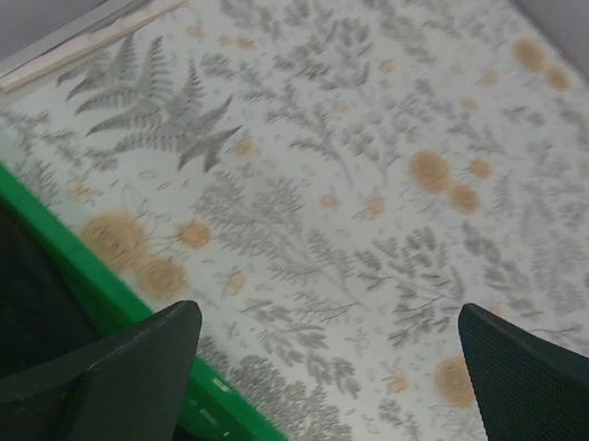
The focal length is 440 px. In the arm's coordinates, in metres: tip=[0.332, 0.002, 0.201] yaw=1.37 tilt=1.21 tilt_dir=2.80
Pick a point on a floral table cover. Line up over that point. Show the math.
Floral table cover: at (332, 165)
Spot straight below the gripper: (240, 357)
Gap right in the picture: about 0.063 m
Gap up in the picture: about 0.157 m
Picture right, in the arm's axes = (cos(yaw), sin(yaw)) = (cos(1.37), sin(1.37)) = (0.199, 0.980)
Picture up, in the arm's axes = (-sin(yaw), cos(yaw)) = (-0.980, 0.199)
Move = gap right * picture right + gap up * picture up = 0.063 * (0.199, 0.980) + 0.157 * (-0.980, 0.199) = (-0.141, 0.093) m
Target = tip + move = (0.332, 0.002) + (-0.141, 0.093) = (0.191, 0.095) m
Length of the move = sqrt((-0.141)^2 + 0.093^2) = 0.169 m
Lined up before moving (within 0.02 m)? 0.169 >= 0.02, so no
